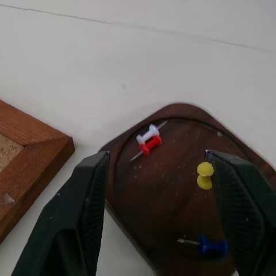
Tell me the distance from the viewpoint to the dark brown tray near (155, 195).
12.6 cm
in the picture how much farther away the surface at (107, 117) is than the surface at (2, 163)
4.2 cm
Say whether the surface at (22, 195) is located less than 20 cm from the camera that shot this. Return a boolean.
true
